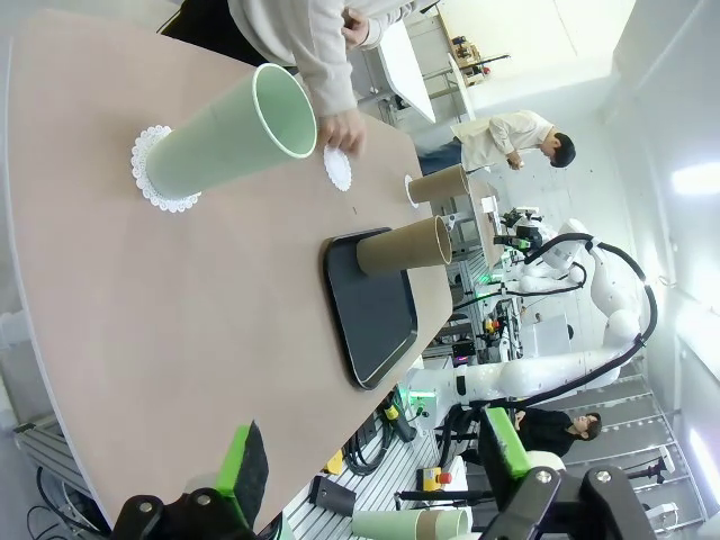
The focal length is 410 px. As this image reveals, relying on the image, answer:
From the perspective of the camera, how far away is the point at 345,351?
0.630 m

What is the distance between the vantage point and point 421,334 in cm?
97.5

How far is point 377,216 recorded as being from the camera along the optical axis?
0.864 m

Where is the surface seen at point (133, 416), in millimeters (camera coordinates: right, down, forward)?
(-197, 124, 301)

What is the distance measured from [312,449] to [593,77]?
14.402ft

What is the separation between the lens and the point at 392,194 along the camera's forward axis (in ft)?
3.209

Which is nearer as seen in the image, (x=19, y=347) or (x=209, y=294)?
(x=209, y=294)

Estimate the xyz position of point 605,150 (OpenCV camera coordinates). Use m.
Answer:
(3.203, -1.612, 4.474)

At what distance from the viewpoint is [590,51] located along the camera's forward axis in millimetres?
3671

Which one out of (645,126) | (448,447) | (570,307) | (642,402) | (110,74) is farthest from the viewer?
(570,307)

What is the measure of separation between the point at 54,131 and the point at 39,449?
0.792 metres

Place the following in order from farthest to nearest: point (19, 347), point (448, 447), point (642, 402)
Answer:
1. point (642, 402)
2. point (448, 447)
3. point (19, 347)

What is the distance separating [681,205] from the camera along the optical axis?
111.26 inches

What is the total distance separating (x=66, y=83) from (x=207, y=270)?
247 millimetres

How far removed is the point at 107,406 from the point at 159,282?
0.129m

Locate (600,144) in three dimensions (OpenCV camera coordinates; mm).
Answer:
(3134, -1687, 4495)

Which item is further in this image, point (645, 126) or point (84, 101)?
point (645, 126)

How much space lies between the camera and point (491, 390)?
1096 mm

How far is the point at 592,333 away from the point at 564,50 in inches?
150.89

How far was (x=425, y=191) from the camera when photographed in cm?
108.5

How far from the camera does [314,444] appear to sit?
52.1 cm

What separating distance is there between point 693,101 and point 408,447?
10.403 ft

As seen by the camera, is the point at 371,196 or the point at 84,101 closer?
the point at 84,101
